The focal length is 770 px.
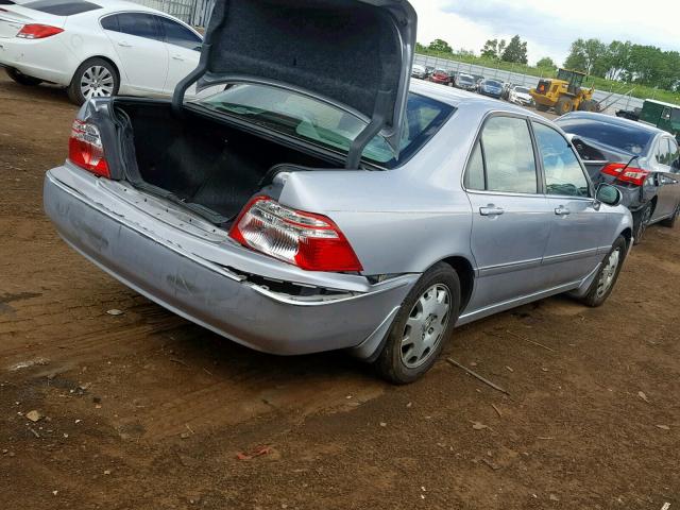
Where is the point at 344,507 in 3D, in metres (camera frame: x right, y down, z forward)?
(0.02, 0.96, 2.94)

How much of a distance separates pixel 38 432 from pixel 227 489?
2.60ft

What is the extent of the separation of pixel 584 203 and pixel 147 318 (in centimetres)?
319

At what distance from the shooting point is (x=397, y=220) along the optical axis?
3.57m

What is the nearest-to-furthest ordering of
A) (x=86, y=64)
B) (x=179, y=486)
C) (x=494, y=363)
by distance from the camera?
(x=179, y=486), (x=494, y=363), (x=86, y=64)

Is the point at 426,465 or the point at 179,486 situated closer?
the point at 179,486

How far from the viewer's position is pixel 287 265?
128 inches

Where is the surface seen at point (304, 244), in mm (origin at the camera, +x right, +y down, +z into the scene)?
(-149, -42, 3232)

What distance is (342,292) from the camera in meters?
3.37

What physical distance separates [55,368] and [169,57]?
8989mm

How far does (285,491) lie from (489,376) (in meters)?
1.96

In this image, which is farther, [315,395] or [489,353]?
[489,353]

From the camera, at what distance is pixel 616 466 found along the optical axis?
3.77 metres

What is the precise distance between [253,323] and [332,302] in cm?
35

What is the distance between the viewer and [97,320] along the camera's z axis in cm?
416

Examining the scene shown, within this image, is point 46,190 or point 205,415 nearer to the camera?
point 205,415

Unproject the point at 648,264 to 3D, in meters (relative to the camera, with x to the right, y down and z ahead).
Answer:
(3.81, 0.11, 9.51)

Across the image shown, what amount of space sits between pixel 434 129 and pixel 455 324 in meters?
1.11

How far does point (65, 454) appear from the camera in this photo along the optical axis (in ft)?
9.58

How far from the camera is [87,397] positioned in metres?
3.34

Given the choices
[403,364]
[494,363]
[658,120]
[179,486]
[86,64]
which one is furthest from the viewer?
[658,120]

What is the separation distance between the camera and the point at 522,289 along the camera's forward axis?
197 inches

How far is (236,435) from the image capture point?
3.29 m
